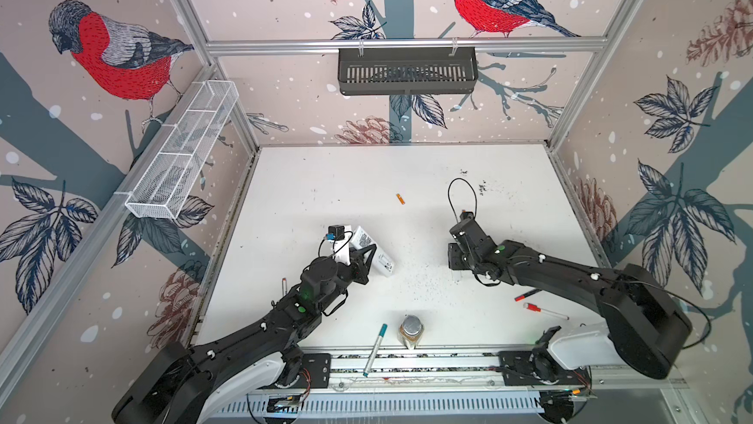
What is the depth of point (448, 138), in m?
1.270
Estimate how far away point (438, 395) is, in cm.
72.2
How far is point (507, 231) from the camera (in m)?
0.996
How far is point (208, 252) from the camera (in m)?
1.003
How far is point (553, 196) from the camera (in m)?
1.087
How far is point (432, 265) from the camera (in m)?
0.927
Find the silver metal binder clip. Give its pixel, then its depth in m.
(411, 328), 0.707 m
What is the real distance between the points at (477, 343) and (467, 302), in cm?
10.1
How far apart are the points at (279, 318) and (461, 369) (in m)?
0.463
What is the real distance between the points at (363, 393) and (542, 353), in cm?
40.5
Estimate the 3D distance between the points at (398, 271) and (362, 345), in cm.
21.1
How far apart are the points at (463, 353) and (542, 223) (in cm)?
47.6
